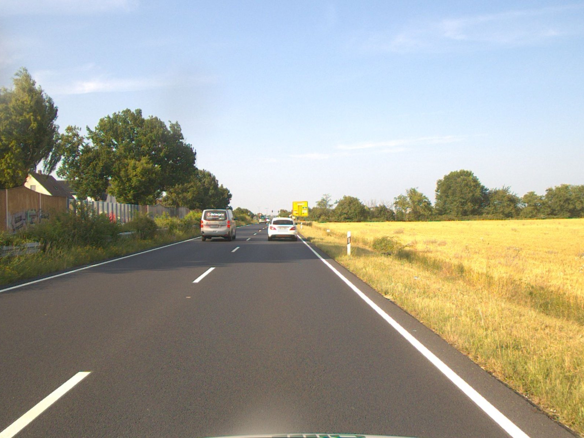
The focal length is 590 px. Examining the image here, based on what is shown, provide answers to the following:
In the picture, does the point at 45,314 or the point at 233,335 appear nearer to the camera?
the point at 233,335

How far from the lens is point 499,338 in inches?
289

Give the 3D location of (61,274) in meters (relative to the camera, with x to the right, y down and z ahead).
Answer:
(-6.07, 1.40, 15.48)

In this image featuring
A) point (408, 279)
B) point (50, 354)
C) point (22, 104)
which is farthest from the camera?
point (22, 104)

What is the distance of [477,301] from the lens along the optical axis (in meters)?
11.5

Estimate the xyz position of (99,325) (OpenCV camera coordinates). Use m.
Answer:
(-2.72, 1.44, 8.34)

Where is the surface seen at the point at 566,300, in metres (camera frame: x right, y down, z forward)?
(6.50, 1.84, 14.03)

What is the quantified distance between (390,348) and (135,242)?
2034 cm

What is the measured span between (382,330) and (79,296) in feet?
20.3

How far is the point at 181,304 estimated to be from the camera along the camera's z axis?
10363 mm

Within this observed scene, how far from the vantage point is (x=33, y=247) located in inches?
665

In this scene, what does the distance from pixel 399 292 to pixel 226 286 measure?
3.95 meters

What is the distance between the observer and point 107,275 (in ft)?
49.7

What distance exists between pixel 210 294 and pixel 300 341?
4.79 meters

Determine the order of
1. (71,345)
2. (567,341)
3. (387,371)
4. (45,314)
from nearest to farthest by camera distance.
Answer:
(387,371)
(71,345)
(567,341)
(45,314)

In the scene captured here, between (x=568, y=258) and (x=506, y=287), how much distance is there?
28.8 feet

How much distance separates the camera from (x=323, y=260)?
69.3ft

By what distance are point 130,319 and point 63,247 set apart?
1055cm

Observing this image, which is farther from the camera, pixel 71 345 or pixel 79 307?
pixel 79 307

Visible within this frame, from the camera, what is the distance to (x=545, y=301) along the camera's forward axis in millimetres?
14635

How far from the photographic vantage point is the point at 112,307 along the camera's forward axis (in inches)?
395

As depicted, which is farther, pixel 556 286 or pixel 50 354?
pixel 556 286
